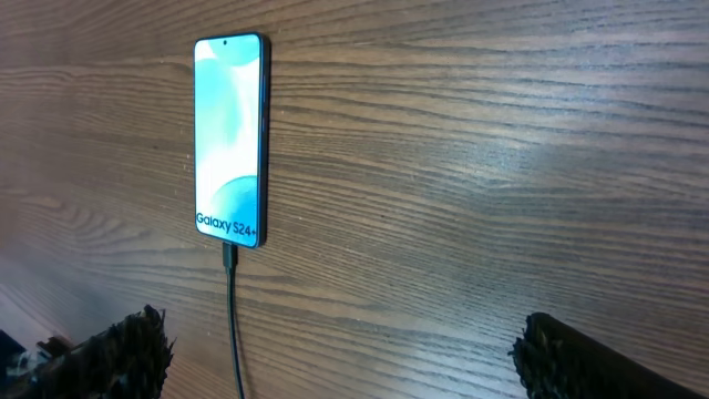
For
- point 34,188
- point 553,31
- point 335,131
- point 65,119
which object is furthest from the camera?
point 34,188

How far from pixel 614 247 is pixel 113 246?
0.452 meters

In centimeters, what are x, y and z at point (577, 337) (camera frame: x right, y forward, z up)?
(4.9, 7.6, -3.0)

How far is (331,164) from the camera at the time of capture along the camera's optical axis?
242 millimetres

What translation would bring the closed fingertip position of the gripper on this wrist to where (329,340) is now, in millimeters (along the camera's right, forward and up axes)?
(-15, 166, -69)

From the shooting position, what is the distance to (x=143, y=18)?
1.063ft

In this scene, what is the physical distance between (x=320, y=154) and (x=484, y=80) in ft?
0.367

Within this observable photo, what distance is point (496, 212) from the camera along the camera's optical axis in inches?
7.64

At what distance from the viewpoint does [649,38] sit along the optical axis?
0.507ft

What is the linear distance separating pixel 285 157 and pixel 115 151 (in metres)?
0.227

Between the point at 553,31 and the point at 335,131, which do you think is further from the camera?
the point at 335,131

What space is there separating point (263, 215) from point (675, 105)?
243 millimetres

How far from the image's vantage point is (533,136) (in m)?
0.181

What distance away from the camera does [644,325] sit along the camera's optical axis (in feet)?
0.549

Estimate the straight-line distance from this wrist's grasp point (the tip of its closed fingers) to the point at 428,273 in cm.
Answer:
13.2

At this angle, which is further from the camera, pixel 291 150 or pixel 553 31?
pixel 291 150

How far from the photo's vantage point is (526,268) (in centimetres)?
19.0

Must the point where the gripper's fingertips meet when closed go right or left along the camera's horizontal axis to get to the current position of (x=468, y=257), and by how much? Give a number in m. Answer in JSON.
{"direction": "right", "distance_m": 0.067}

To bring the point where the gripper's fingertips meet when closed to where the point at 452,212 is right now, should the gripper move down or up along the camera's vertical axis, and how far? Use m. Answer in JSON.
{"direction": "up", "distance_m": 0.027}

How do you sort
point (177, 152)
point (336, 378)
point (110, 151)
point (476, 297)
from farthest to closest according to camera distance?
point (110, 151) → point (177, 152) → point (336, 378) → point (476, 297)

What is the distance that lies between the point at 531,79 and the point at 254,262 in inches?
9.05

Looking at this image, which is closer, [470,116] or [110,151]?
[470,116]

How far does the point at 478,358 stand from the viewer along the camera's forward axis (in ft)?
0.683

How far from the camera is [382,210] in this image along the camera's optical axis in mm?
227

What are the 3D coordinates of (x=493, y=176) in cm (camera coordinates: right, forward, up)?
(7.6, 19.2, 1.1)

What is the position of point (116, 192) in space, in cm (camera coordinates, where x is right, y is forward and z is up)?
(-24.9, 38.0, 0.6)

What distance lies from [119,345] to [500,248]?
0.178 metres
